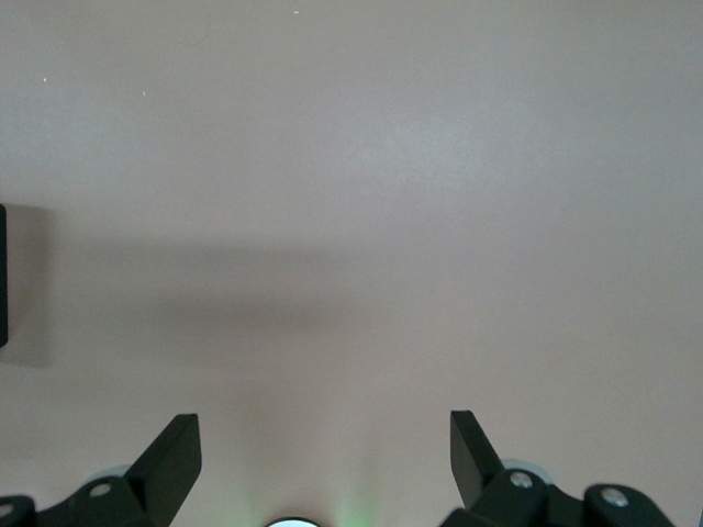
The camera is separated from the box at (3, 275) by 632 millimeters.
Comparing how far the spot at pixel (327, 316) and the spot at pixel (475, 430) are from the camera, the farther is the spot at pixel (327, 316).
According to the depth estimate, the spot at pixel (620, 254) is 623 millimeters from the camera.
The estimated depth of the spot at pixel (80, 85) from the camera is 592 millimeters.
